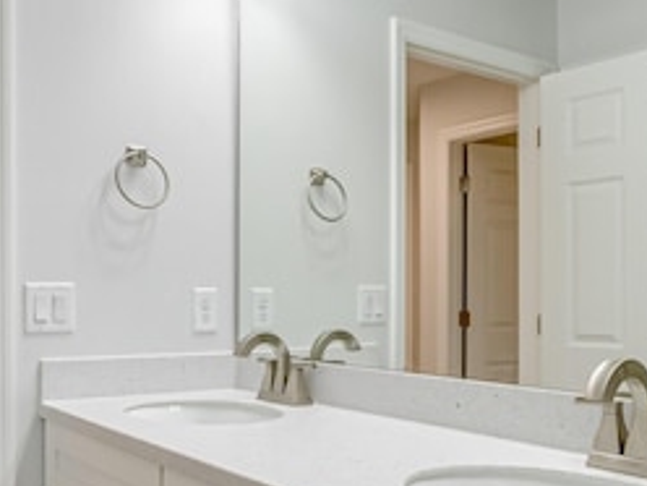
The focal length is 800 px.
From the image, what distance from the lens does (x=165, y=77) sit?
6.72ft

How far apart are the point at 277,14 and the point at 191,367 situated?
939mm

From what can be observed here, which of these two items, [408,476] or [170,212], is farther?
[170,212]

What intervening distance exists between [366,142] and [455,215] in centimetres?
36

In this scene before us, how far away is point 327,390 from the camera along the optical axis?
1899 mm

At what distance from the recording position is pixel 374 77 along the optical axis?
1899 millimetres

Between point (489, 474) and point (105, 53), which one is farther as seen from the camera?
point (105, 53)

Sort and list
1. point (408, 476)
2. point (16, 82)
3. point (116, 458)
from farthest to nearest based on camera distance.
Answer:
point (16, 82) > point (116, 458) > point (408, 476)

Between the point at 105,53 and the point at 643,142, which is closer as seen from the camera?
the point at 643,142

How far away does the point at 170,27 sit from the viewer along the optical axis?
2.07 metres

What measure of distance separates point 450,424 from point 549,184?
0.50 meters

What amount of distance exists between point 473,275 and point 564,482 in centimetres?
53

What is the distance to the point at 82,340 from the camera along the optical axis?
73.5 inches

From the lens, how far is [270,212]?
2105 mm

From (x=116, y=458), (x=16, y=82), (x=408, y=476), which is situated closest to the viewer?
(x=408, y=476)

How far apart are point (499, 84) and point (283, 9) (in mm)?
748

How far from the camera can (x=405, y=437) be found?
1.47 metres

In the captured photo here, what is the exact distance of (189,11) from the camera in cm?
210

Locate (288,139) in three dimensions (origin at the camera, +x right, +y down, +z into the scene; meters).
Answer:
(-0.10, -0.26, 2.09)

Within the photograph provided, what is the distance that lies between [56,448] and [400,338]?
0.81 m

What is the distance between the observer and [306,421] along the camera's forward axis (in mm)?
1645

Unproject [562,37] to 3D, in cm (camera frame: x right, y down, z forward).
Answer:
(42, -36, 147)

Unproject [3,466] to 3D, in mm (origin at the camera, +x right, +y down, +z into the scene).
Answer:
(-727, 508, 1740)
